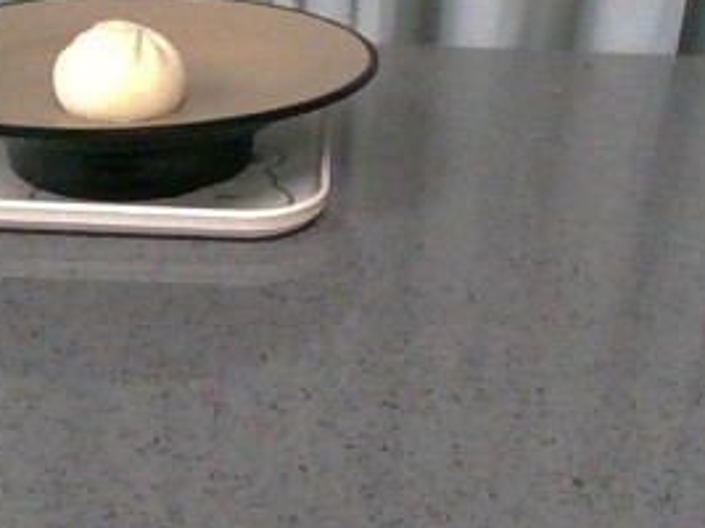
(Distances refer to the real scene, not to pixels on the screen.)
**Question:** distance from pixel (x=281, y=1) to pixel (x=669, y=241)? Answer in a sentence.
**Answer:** Taking depth into account, pixel (x=281, y=1) and pixel (x=669, y=241) are 13.6 inches apart.

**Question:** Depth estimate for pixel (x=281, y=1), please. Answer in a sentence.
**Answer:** From the lens, pixel (x=281, y=1) is about 27.6 inches away.

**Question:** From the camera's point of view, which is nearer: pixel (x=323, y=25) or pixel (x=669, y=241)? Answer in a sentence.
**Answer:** For pixel (x=323, y=25) versus pixel (x=669, y=241), closer to the camera is pixel (x=669, y=241).

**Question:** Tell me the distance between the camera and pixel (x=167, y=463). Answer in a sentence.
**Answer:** From the viewpoint of this photo, pixel (x=167, y=463) is 11.5 inches away.

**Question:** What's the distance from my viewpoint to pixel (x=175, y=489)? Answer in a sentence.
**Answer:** From where the picture was taken, pixel (x=175, y=489) is about 11.1 inches away.

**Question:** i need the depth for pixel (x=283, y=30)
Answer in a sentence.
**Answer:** In camera coordinates, pixel (x=283, y=30) has a depth of 21.5 inches.

